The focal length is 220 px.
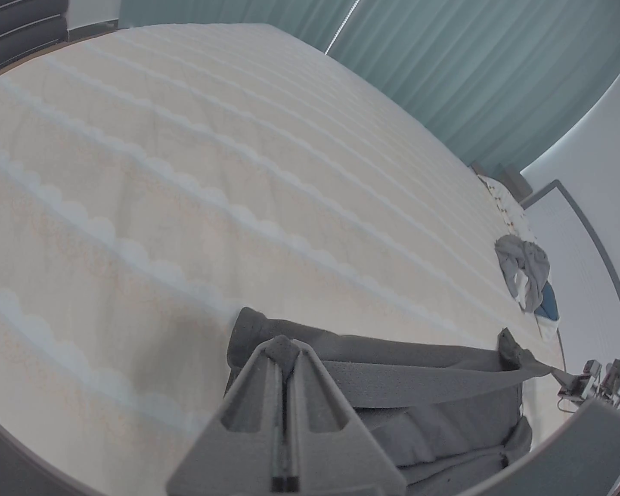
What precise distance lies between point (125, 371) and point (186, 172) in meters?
0.162

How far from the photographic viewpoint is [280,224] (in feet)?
0.667

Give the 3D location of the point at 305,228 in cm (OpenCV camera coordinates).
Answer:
(-0.4, -1.9, 21.7)

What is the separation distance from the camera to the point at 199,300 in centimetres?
13.6

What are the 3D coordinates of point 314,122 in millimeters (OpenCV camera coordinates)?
(11, -210, 345)

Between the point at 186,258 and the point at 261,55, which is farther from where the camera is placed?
the point at 261,55

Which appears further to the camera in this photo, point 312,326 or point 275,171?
point 275,171

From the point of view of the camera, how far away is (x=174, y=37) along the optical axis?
0.295 m

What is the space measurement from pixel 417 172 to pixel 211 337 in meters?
0.542

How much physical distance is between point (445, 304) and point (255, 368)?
30.6cm

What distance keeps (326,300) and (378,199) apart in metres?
0.193

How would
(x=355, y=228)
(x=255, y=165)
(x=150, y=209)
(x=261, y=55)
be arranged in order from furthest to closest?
(x=261, y=55) > (x=355, y=228) > (x=255, y=165) > (x=150, y=209)

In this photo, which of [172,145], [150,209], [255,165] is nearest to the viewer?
[150,209]

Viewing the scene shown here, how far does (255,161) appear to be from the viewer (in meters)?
0.224

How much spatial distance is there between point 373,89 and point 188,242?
1073 mm

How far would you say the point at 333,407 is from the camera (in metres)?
0.057

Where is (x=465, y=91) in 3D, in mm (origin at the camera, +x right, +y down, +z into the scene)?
(1036, -965, 1085)

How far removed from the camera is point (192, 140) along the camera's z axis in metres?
0.194

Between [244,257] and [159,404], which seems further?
[244,257]

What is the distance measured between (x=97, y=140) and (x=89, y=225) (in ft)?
0.318

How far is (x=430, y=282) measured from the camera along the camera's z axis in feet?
0.966

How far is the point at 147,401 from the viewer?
0.092 m

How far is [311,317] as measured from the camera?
17.7cm
